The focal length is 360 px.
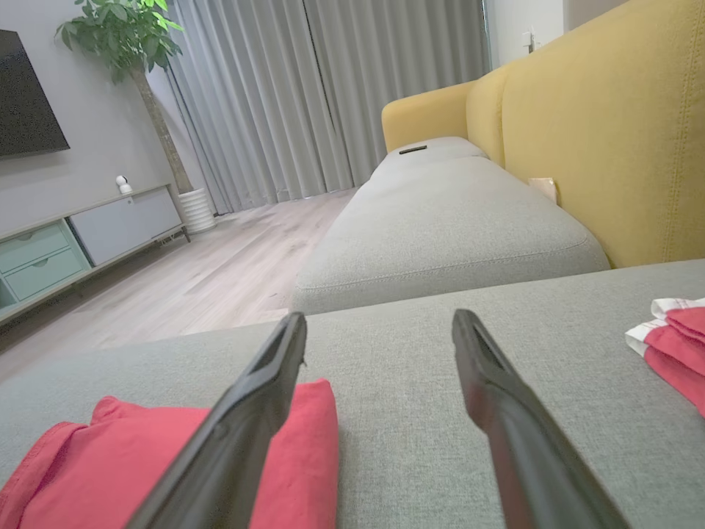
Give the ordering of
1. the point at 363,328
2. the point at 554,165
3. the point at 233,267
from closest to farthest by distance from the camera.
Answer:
the point at 363,328, the point at 554,165, the point at 233,267

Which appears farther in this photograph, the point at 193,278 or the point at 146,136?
the point at 146,136

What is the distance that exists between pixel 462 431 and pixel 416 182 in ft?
3.234

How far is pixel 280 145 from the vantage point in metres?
3.851

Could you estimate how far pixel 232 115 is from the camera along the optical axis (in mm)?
3846

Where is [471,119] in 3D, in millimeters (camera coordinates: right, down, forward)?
(753, -917, 2322)

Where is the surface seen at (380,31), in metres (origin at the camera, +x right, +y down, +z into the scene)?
(0.254, -2.048, 3.322)

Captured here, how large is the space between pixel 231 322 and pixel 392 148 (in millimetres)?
2011

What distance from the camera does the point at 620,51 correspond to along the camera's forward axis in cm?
51.6

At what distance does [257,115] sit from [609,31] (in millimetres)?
3664

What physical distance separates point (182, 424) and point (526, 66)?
4.261ft

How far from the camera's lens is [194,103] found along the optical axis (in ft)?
12.748

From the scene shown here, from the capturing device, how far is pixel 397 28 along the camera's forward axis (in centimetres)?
329.1

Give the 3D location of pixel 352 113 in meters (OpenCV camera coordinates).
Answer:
(0.009, -1.448, 3.613)

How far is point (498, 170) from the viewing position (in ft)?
3.696

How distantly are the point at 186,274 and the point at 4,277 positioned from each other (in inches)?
32.66

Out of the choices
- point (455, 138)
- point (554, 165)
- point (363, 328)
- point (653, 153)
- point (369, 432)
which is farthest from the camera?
point (455, 138)

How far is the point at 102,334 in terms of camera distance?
1.652 m

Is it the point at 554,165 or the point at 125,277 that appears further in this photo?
the point at 125,277

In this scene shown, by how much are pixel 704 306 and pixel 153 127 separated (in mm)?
4035

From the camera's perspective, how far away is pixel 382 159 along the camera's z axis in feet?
12.161

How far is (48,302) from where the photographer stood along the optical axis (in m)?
2.292
